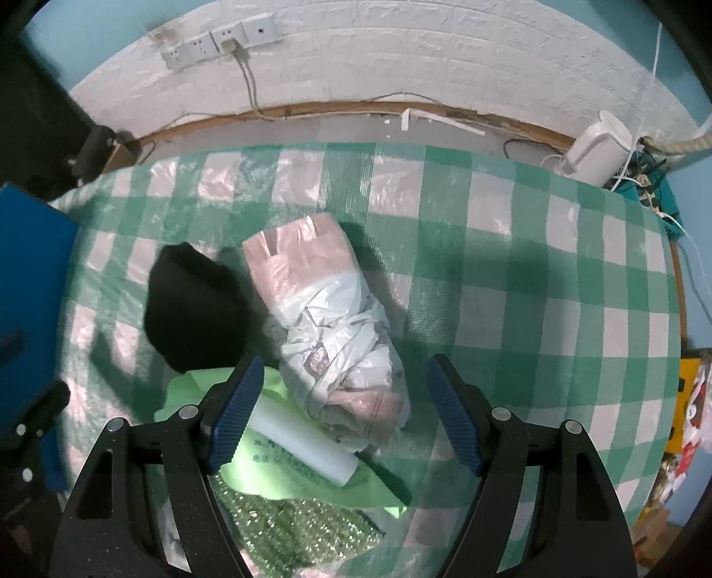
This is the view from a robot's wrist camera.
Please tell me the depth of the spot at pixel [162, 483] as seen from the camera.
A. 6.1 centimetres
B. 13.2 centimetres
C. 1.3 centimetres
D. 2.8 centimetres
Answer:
B
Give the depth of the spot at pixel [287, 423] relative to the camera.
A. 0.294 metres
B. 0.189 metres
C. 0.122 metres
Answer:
C
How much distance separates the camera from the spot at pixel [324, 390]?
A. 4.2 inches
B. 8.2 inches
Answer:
A
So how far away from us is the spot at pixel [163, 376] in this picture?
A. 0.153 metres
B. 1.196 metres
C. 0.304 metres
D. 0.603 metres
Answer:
A
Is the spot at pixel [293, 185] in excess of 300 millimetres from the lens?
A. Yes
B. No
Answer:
B
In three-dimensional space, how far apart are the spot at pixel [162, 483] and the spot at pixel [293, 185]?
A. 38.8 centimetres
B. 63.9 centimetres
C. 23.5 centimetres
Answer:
C
